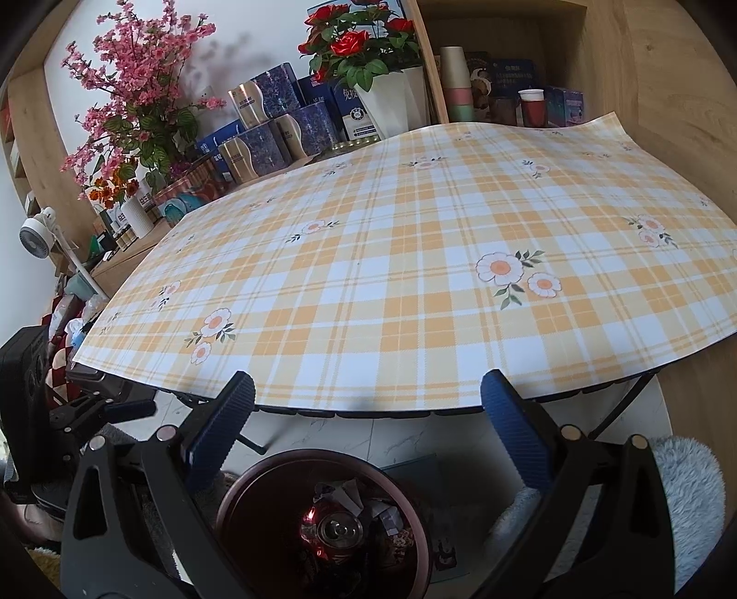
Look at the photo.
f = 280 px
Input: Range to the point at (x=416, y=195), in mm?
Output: Maybe 331 millimeters.
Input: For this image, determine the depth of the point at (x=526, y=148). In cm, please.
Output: It's 37.6 centimeters away.
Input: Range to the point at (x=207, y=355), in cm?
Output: Estimated at 22.4 centimeters.
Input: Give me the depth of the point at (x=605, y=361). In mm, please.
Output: Estimated at 123 millimeters.
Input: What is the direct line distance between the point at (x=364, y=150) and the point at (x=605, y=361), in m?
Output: The distance is about 0.588 meters.
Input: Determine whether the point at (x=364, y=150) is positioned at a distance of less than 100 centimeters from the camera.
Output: yep
